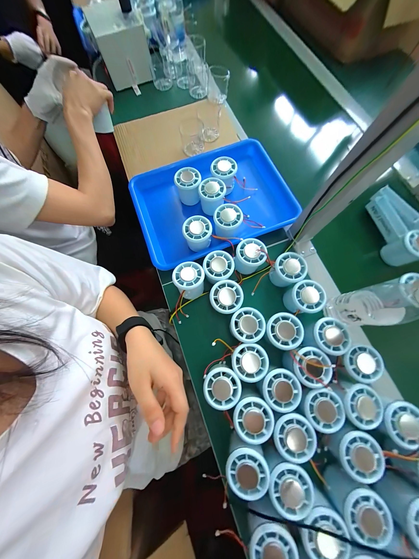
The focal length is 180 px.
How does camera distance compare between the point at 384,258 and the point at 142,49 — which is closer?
the point at 384,258

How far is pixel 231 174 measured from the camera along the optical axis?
37.2 centimetres

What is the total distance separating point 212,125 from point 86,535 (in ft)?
2.365

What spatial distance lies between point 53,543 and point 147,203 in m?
0.513

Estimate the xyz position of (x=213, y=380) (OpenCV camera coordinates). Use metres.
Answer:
(0.006, 0.157, 0.274)

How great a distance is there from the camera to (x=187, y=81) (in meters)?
0.519

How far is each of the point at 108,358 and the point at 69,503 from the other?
5.26 inches

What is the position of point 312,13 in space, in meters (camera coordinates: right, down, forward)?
(0.407, -1.047, 0.695)

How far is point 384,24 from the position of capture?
461 mm

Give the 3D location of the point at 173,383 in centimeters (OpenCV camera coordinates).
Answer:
(-4.6, 13.5, 22.8)

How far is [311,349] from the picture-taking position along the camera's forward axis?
0.920ft

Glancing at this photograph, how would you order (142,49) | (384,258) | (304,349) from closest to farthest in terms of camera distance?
(304,349), (384,258), (142,49)

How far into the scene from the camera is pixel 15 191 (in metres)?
0.261

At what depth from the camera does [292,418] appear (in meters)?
0.256

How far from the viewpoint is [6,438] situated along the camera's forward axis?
13.5 cm

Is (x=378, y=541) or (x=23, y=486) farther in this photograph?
(x=378, y=541)

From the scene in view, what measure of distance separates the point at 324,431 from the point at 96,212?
0.532 m

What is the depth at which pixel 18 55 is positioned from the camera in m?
0.650

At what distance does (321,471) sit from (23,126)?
1.430m

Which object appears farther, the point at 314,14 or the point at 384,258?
the point at 314,14

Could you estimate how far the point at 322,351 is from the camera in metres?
0.279

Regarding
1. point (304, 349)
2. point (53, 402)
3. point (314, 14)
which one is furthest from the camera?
point (314, 14)

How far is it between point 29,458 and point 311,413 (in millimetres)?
325
